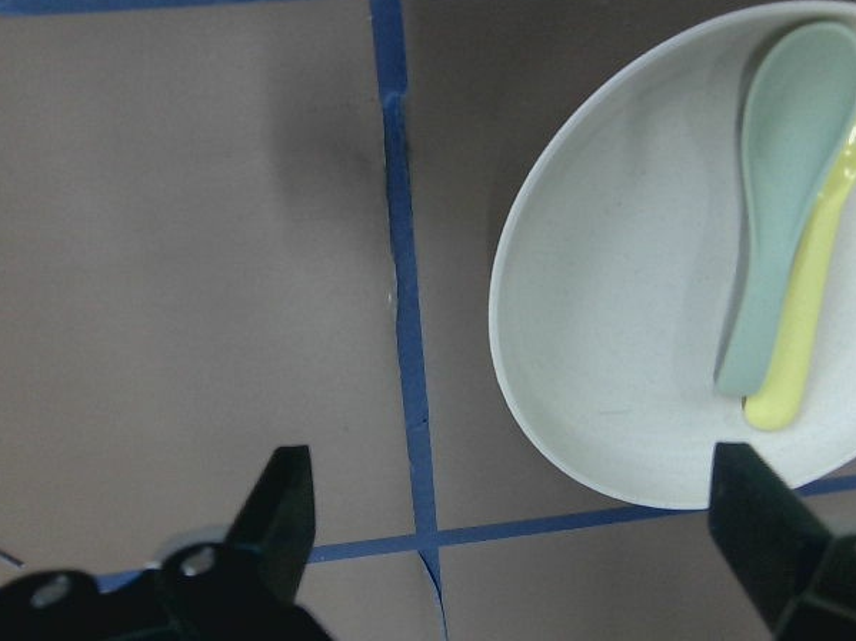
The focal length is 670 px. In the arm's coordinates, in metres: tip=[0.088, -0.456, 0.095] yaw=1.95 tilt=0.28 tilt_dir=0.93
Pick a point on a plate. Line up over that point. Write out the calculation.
Plate: pixel (615, 283)
Spot straight below the gripper: (457, 280)
Offset right in the image: about 0.062 m
Offset up in the image: about -0.006 m
Image right, in the arm's axes = (cos(yaw), sin(yaw)) = (cos(1.95), sin(1.95)) = (-0.370, 0.929)
Image up, in the arm's axes = (-sin(yaw), cos(yaw)) = (-0.929, -0.370)
Move = offset right * image right + offset up * image up = 0.062 * (-0.370, 0.929) + (-0.006) * (-0.929, -0.370) = (-0.017, 0.060) m
New position = tip + move = (0.088, -0.456) + (-0.017, 0.060) = (0.071, -0.396) m
Length of the move = sqrt((-0.017)^2 + 0.060^2) = 0.062 m
Lined up to begin with (within 0.02 m)? 0.062 >= 0.02, so no
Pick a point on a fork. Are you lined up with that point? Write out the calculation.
Fork: pixel (770, 409)
Spot straight below the gripper: (457, 280)
Offset right in the image: about 0.130 m
Offset up in the image: about -0.064 m
Image right, in the arm's axes = (cos(yaw), sin(yaw)) = (cos(1.95), sin(1.95)) = (-0.370, 0.929)
Image up, in the arm's axes = (-sin(yaw), cos(yaw)) = (-0.929, -0.370)
Move = offset right * image right + offset up * image up = 0.130 * (-0.370, 0.929) + (-0.064) * (-0.929, -0.370) = (0.011, 0.144) m
New position = tip + move = (0.088, -0.456) + (0.011, 0.144) = (0.099, -0.312) m
Length of the move = sqrt(0.011^2 + 0.144^2) = 0.144 m
Lined up (within 0.02 m)? 0.144 >= 0.02, so no
